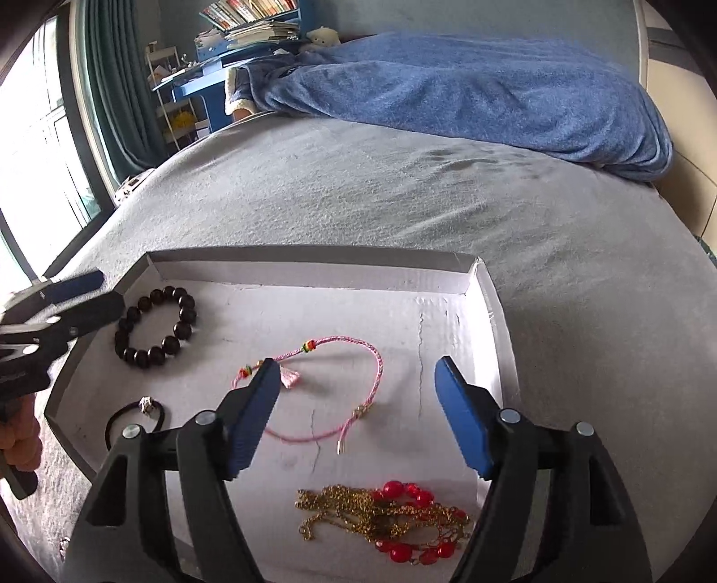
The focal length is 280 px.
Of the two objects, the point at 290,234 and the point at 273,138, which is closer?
the point at 290,234

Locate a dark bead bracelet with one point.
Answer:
(154, 327)

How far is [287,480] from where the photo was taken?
0.374 ft

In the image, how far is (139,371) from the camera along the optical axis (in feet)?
0.526

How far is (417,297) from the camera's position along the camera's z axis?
189 mm

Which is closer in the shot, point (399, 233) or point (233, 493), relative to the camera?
point (233, 493)

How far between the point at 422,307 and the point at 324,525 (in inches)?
5.74

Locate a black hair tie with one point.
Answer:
(134, 417)

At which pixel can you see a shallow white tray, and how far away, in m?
(313, 268), 0.194 m

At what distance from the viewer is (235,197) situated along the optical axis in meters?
0.349

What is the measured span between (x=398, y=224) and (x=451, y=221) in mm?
57

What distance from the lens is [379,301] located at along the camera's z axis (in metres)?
0.190

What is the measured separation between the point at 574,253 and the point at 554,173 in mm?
280

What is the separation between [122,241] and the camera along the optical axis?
306mm

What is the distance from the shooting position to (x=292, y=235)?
26.8 cm

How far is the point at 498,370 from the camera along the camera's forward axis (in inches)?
4.71

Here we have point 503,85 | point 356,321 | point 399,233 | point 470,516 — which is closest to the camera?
point 470,516

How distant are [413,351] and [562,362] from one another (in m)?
0.109

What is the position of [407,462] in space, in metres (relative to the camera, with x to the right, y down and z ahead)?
(0.026, 0.083, 0.117)

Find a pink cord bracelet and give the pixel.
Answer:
(354, 380)

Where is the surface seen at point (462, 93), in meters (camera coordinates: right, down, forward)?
(0.271, -0.507, 0.520)
